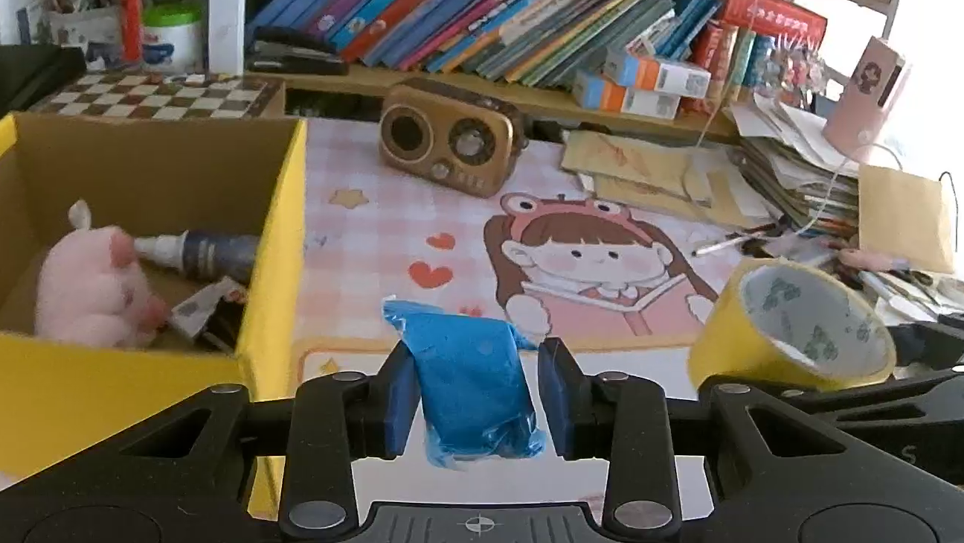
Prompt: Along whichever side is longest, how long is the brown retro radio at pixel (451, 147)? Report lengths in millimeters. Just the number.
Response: 139

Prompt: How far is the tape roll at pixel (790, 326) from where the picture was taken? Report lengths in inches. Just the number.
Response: 9.7

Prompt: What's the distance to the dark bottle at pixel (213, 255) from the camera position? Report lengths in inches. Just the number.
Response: 13.7

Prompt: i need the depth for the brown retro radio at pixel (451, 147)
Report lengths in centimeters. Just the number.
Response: 52.1

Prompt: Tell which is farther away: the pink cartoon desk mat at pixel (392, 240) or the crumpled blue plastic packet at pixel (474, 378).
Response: pink cartoon desk mat

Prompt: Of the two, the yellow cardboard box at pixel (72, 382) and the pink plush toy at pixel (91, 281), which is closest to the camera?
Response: yellow cardboard box

